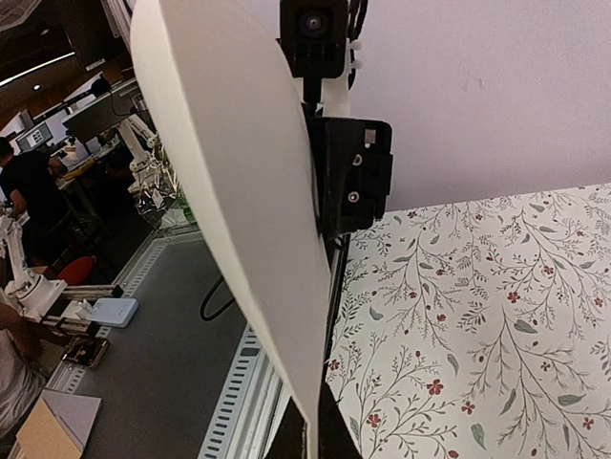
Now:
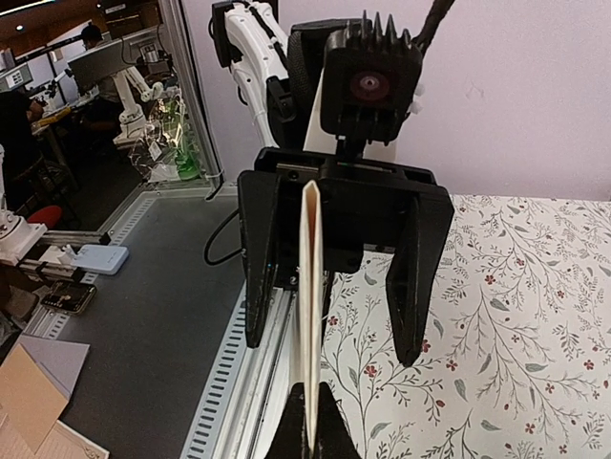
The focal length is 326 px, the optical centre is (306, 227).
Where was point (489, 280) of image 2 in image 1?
[512, 298]
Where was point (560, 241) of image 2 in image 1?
[594, 236]
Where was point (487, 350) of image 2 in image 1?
[511, 385]
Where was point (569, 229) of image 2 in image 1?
[603, 220]
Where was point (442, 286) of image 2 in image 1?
[457, 312]
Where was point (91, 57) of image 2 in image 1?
[82, 115]
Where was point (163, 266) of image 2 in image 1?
[170, 315]
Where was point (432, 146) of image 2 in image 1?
[437, 152]
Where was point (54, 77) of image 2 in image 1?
hidden
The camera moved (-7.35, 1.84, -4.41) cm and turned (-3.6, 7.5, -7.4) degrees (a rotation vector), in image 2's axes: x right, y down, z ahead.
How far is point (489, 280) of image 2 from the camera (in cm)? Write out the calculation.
Same point in image 1: (512, 298)
Lens distortion: too large to triangulate
Estimated depth ≈ 44.6 cm
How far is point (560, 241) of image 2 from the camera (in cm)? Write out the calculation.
Same point in image 1: (594, 236)
Lens distortion: too large to triangulate
Estimated depth ≈ 47.6 cm
